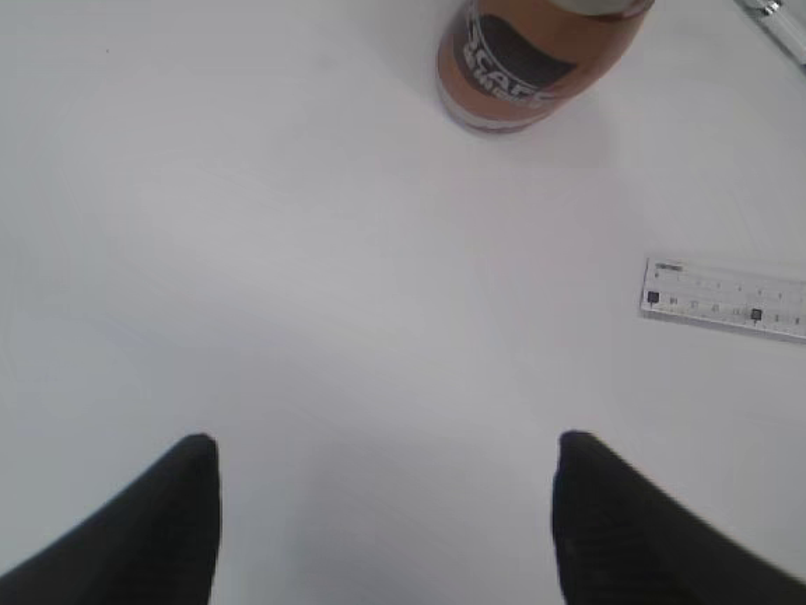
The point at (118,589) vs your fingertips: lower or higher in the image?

lower

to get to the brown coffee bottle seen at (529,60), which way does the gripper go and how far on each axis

right by 4.8 centimeters; up by 6.5 centimeters; forward by 14.1 centimeters

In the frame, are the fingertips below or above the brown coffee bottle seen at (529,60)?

below

